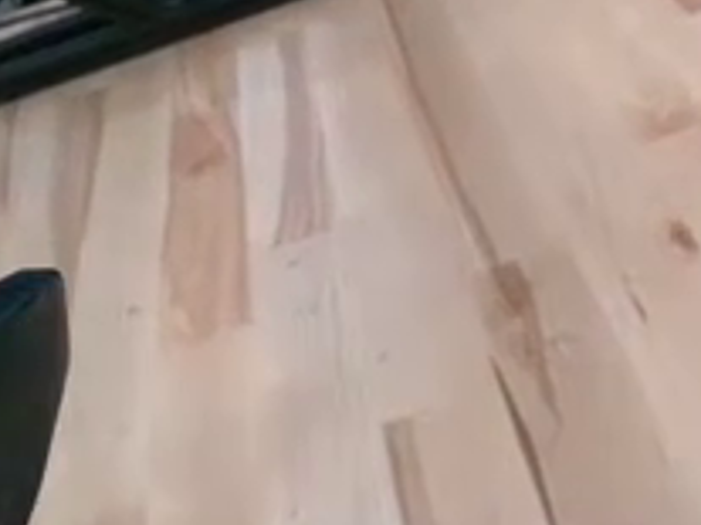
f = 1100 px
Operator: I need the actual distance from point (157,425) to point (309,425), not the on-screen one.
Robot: 2.6 inches
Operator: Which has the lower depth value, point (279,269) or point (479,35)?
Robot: point (279,269)
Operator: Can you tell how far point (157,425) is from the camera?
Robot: 17.1 inches
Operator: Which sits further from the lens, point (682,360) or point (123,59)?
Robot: point (123,59)
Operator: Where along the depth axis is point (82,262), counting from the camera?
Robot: 21.7 inches
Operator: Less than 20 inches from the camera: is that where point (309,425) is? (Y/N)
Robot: Y
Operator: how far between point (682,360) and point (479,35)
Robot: 11.1 inches
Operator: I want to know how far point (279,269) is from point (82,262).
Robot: 4.6 inches
